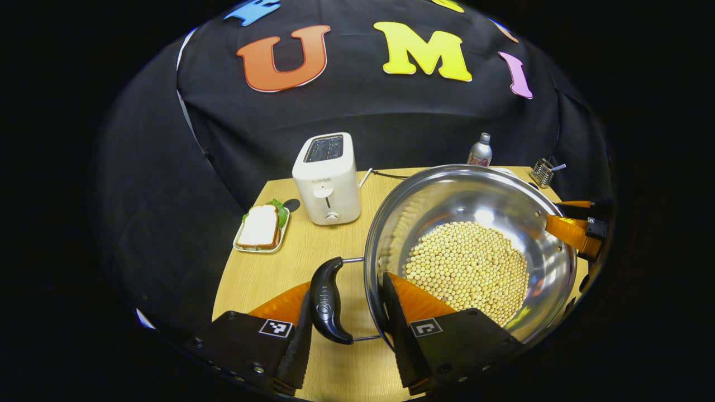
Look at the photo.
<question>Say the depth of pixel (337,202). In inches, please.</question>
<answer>Depth: 13.3 in.</answer>
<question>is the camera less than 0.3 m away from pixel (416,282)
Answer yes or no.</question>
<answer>yes</answer>
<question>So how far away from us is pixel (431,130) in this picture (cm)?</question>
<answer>54.8 cm.</answer>
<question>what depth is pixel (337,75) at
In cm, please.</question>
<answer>39.5 cm from the camera.</answer>
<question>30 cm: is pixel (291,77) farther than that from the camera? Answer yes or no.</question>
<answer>yes</answer>
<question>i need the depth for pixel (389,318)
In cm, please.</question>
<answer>About 8.9 cm from the camera.</answer>
